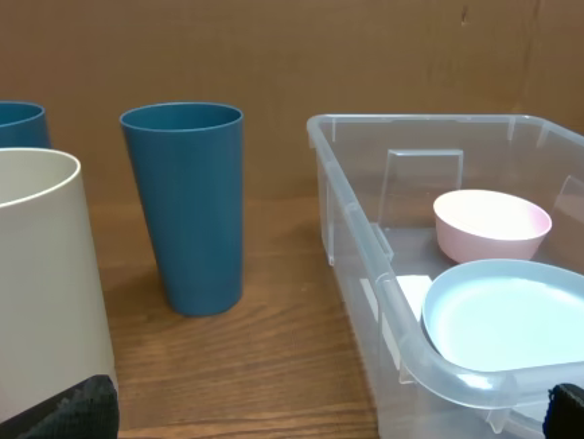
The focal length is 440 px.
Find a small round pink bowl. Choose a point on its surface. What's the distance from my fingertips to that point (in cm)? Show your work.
Where the fingertips would meet: at (330, 398), depth: about 9.5 cm
Small round pink bowl: at (490, 220), depth: about 47.3 cm
Ahead = object depth - fingertip depth = 47.3 - 9.5 = 37.8 cm
Right of the fingertips: about 16.9 cm
Down from the fingertips: about -5.9 cm
Total distance = sqrt(ahead^2 + right^2 + down^2) = sqrt(37.8^2 + 16.9^2 + (-5.9)^2) = 41.8 cm
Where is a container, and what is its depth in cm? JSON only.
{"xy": [394, 159], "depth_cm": 49.1}
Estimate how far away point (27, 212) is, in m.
0.193
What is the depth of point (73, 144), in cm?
53.9
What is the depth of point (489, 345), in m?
0.336
